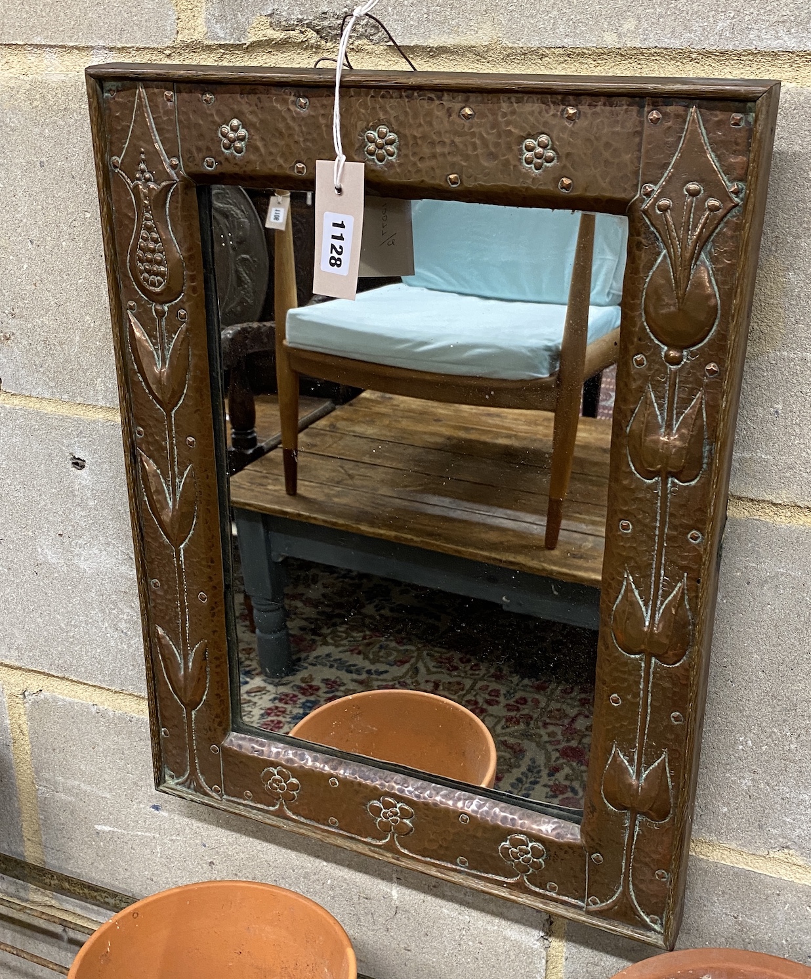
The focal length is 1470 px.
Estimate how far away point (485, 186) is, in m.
0.858
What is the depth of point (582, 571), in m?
0.922
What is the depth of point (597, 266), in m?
0.865
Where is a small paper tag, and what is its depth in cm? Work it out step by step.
Location: (338, 229)
Edge pixels: (336, 298), (344, 163)
Size in the image = sqrt((344 - 336)**2 + (298 - 163)**2) = 135 px
Actual size ~ 8.3 cm
Depth = focal length * actual size / size in the image = 1470 * 8.3 / 135 = 90.4 cm
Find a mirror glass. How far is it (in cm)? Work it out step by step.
Location: (422, 490)
Edge pixels: (407, 201), (436, 779)
Size in the image = sqrt((436 - 407)**2 + (779 - 201)**2) = 579 px
Actual size ~ 37.6 cm
Depth = focal length * actual size / size in the image = 1470 * 37.6 / 579 = 95.5 cm
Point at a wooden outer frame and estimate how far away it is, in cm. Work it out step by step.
Location: (655, 442)
Edge pixels: (395, 79), (539, 907)
Size in the image = sqrt((539 - 395)**2 + (907 - 79)**2) = 840 px
Actual size ~ 52.3 cm
Depth = focal length * actual size / size in the image = 1470 * 52.3 / 840 = 91.5 cm
